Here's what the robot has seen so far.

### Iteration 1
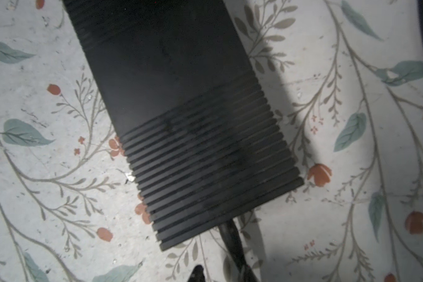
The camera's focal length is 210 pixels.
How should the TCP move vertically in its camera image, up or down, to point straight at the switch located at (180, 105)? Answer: Up
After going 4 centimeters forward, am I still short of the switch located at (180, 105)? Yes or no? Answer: No
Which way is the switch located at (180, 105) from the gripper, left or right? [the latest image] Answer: Left

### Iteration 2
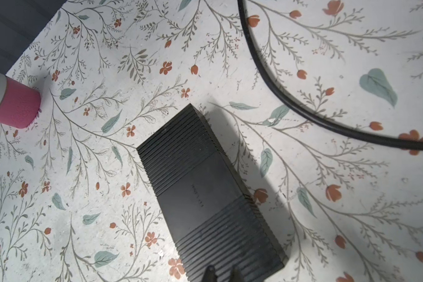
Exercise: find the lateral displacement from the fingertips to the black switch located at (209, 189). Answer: 0.8 centimeters left

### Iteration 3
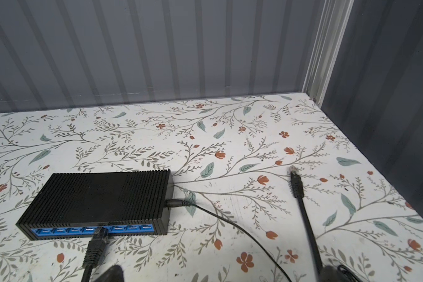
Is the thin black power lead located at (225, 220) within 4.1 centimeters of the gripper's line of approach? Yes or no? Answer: No
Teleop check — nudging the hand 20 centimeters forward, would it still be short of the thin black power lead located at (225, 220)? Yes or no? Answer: No
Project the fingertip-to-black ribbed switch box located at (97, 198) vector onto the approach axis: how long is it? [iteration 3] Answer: Approximately 12.1 centimeters
